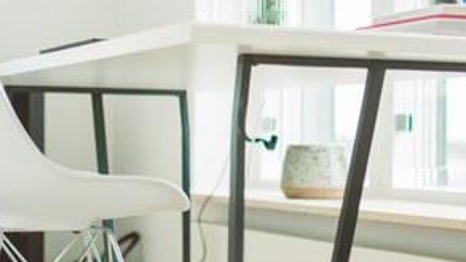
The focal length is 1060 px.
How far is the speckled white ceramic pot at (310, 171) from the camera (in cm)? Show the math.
Opposite edges: (281, 171), (347, 171)
Actual span ≈ 17.6 cm
Apparent span = 347 - 281 = 66 px
Distance from the camera = focal length · actual span / apparent span = 1060 · 17.6 / 66 = 282.7 cm
